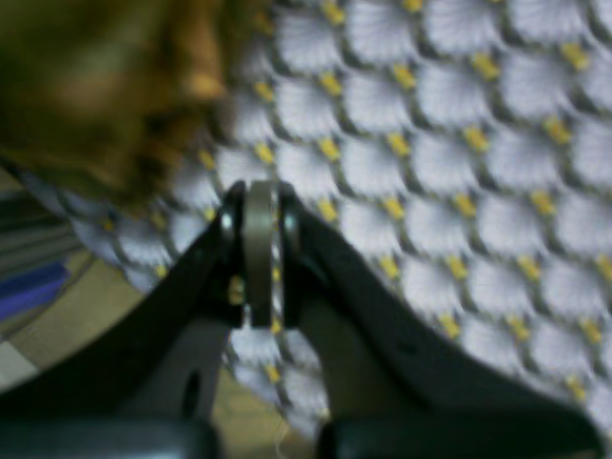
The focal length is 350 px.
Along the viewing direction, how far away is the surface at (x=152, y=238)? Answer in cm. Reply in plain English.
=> The camera is 16.4 centimeters from the surface at (x=152, y=238).
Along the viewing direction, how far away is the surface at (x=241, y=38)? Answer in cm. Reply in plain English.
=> The camera is 13.9 centimeters from the surface at (x=241, y=38).
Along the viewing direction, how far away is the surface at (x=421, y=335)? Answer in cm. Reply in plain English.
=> The camera is 6.3 centimeters from the surface at (x=421, y=335).
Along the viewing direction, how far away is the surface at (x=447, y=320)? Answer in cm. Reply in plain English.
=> The camera is 15.7 centimeters from the surface at (x=447, y=320).
